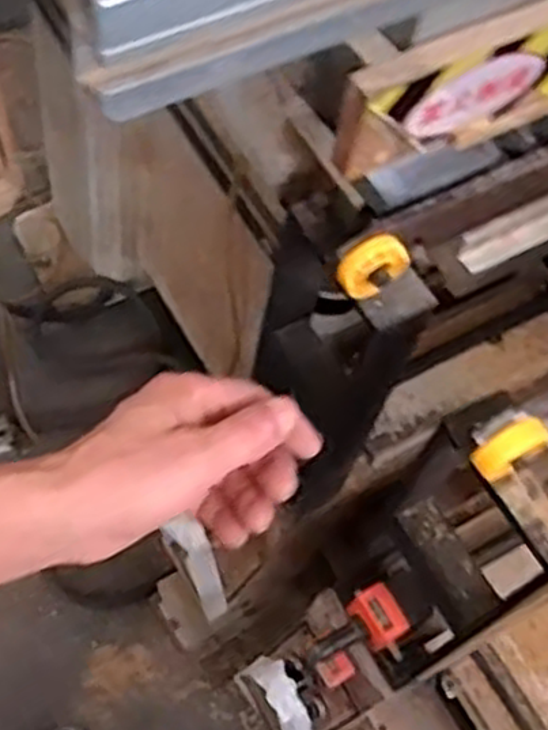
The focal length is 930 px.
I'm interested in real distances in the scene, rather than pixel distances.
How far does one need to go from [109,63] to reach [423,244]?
13.62 inches

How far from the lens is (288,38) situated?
1.510 ft

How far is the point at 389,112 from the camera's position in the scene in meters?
0.573

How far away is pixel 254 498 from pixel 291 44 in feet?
0.749

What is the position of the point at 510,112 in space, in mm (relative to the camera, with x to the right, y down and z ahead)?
(162, -175, 656)

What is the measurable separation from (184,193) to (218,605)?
2.139ft

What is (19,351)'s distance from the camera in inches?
70.07

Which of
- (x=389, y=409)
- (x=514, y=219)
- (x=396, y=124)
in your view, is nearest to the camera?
(x=396, y=124)

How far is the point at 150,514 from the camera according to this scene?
16.86 inches

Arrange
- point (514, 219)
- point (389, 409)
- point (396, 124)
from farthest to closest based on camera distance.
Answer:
point (389, 409) > point (514, 219) > point (396, 124)

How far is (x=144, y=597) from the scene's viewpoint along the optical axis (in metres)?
1.539

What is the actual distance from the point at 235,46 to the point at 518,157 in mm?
329

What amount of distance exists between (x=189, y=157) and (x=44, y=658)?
0.838 m

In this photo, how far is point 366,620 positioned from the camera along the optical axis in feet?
2.964

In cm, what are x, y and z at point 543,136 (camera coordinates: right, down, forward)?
(20.6, -17.6, 73.5)

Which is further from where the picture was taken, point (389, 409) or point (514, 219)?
point (389, 409)

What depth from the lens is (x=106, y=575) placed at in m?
1.540

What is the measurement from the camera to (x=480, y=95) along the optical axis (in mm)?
612

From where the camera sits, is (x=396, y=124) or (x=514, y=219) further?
(x=514, y=219)

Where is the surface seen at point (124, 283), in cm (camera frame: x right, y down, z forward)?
(-29.5, -16.0, 180.0)

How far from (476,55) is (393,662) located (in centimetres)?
65.7

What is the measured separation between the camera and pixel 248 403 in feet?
1.541
